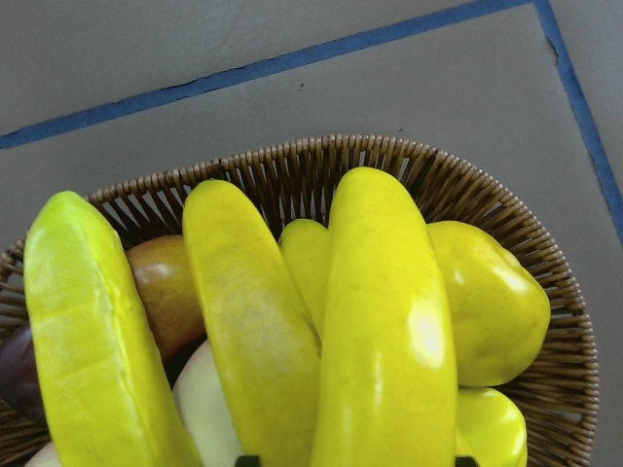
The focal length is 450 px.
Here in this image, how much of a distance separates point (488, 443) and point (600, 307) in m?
0.13

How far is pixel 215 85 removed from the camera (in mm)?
269

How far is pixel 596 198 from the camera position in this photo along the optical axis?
0.877ft

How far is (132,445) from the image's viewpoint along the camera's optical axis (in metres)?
0.15

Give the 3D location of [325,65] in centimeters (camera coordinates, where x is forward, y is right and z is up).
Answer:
(27.1, 0.8, 10.0)

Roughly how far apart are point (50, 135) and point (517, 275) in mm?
262

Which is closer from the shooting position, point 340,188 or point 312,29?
point 340,188

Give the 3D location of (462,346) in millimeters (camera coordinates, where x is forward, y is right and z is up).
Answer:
(182, 61, -46)

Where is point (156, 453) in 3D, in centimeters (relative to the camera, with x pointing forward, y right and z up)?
(14.7, -5.1, -7.3)

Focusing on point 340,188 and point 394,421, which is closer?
point 394,421

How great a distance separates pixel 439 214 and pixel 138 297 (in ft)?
0.51

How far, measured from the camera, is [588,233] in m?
0.27

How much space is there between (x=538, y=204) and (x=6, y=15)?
34.0cm

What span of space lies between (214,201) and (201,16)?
14.7 centimetres

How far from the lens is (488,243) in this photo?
0.19m

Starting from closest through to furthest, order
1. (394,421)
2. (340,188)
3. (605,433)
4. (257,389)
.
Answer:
(394,421) → (257,389) → (340,188) → (605,433)

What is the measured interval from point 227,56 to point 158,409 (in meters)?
0.20

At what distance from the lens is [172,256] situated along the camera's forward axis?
0.672 feet

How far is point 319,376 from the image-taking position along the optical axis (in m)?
0.14

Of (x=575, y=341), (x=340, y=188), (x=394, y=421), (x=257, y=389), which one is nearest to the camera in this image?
(x=394, y=421)

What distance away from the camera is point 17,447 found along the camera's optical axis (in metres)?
0.22

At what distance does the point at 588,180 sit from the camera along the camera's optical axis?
10.56 inches

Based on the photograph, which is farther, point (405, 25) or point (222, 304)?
point (405, 25)
